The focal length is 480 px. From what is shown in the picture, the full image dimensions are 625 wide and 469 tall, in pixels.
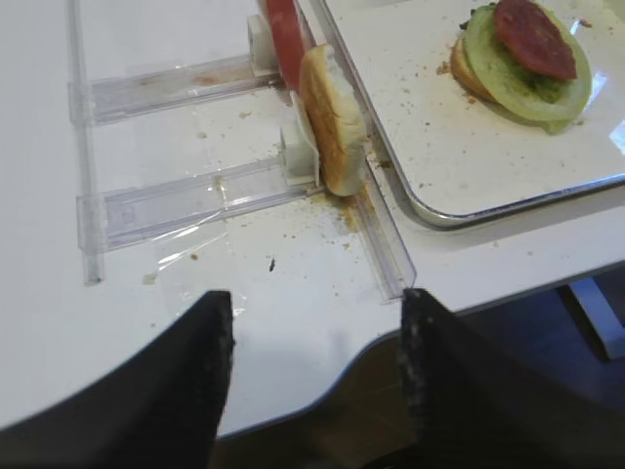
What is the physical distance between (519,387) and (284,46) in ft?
0.897

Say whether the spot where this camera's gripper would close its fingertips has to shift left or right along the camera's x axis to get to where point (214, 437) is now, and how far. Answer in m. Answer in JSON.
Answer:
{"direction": "left", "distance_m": 0.022}

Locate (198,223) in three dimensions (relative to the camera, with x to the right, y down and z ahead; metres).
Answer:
(-0.074, 0.008, 0.305)

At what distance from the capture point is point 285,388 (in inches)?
10.07

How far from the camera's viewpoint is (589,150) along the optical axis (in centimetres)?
33.3

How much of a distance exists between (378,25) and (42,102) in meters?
0.266

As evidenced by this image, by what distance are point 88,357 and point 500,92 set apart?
309 millimetres

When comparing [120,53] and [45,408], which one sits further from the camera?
[120,53]

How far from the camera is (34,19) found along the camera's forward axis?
0.400 m

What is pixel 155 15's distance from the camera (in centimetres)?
40.3

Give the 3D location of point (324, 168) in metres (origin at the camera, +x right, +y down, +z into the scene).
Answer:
(0.007, -0.026, 0.291)

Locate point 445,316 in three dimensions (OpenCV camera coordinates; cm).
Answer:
(2.7, 2.2, 10.0)

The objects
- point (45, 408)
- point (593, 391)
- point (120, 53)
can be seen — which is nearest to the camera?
point (45, 408)

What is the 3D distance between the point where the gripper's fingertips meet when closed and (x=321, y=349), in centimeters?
15.3

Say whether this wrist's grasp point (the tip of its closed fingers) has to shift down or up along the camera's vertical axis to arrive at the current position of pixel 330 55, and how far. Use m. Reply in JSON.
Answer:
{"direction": "up", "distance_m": 0.113}

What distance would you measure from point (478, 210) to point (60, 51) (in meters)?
0.339

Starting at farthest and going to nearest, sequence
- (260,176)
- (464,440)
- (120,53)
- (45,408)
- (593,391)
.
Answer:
(593,391), (120,53), (260,176), (45,408), (464,440)

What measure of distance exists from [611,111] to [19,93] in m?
0.436

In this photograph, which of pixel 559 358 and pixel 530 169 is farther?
pixel 559 358

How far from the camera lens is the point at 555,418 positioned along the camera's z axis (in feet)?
0.206

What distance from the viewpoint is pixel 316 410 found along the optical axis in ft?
0.841

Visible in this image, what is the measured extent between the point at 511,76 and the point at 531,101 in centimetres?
2.2

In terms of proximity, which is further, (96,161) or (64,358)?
(96,161)

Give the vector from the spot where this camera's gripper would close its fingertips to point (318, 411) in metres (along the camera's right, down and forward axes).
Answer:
(0.002, 0.079, 0.136)

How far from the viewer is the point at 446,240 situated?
0.301 m

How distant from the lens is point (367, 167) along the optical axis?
326 mm

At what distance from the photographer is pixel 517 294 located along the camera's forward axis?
0.943 feet
